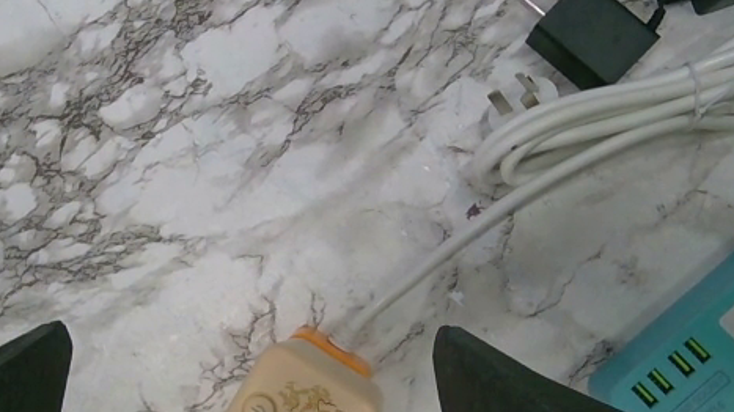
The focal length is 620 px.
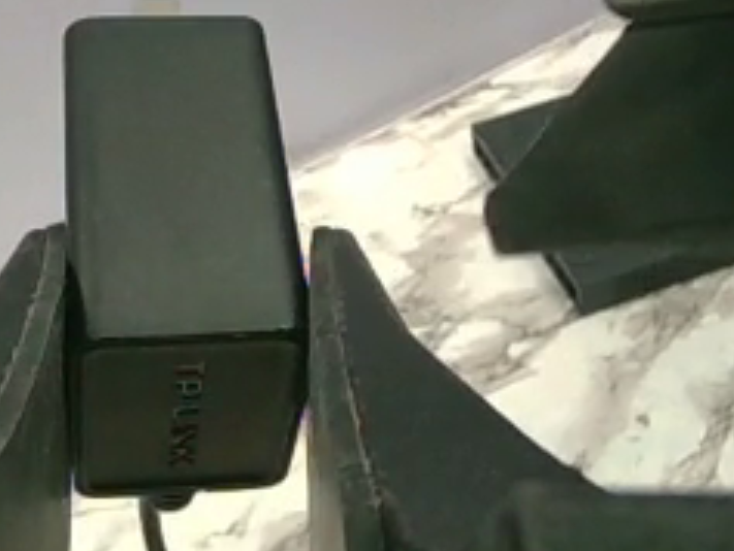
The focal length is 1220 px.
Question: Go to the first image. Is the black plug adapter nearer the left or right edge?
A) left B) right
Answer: B

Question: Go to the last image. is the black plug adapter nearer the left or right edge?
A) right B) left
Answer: B

